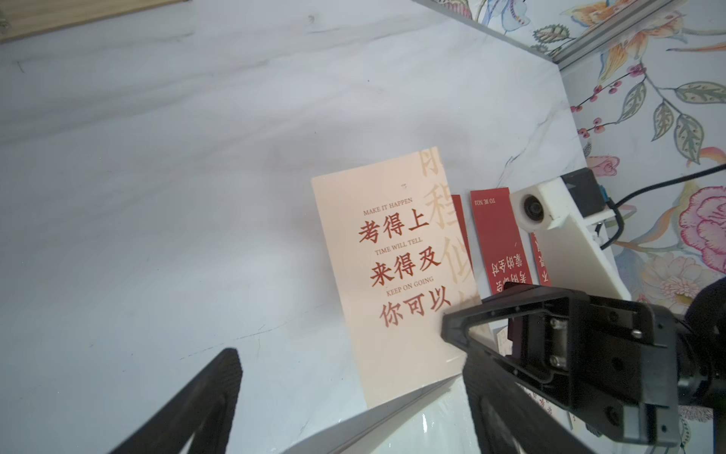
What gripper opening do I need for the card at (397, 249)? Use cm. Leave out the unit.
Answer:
9
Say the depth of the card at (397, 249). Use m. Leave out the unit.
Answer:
0.17
